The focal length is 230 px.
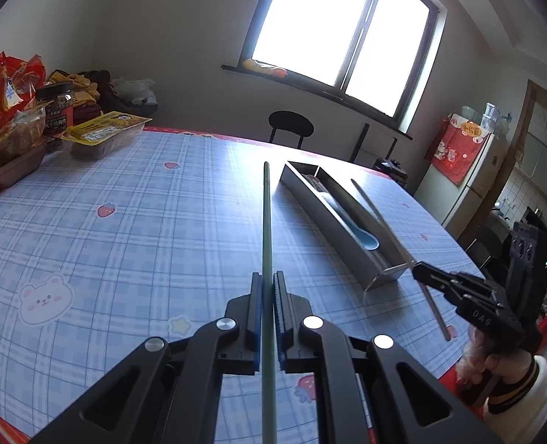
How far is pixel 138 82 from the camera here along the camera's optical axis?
756 millimetres

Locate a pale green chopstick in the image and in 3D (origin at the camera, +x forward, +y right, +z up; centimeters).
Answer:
(266, 224), at (16.0, -0.5, -0.1)

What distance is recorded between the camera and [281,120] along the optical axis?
3.693 feet

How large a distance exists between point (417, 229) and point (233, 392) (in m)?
0.528

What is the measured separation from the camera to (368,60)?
4.117 feet

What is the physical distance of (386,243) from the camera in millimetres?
321

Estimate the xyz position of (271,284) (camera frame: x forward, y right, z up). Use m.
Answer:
(0.120, -0.001, -0.034)

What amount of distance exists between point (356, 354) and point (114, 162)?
42.3cm

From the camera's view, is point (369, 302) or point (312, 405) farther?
point (369, 302)

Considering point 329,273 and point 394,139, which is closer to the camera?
point 329,273

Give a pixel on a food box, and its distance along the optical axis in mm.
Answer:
(107, 132), 309 mm

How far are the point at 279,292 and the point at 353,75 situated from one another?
1727mm

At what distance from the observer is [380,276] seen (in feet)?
0.806

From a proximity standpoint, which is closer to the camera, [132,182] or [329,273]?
[329,273]

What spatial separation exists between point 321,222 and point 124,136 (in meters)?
0.397

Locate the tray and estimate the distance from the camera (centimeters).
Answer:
(303, 188), 37.1 centimeters

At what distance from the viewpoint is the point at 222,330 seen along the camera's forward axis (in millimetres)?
73

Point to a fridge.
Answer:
(465, 179)

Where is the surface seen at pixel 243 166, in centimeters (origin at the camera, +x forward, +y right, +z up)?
(44.2, -6.0, 11.2)

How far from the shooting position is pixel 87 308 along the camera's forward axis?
0.436 feet

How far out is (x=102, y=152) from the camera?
30.4 cm
